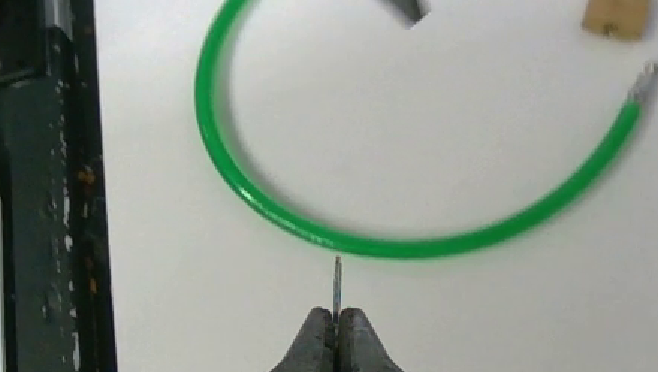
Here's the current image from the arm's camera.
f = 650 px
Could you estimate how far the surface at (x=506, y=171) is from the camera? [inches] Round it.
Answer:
Approximately 16 in.
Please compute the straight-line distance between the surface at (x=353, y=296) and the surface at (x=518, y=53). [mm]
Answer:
approx 195 mm
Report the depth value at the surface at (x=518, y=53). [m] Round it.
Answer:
About 0.43 m.
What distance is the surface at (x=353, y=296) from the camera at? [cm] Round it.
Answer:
38 cm or so.
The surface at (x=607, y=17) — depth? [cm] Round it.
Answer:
I'd estimate 42 cm.
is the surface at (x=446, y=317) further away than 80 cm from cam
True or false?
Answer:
False.
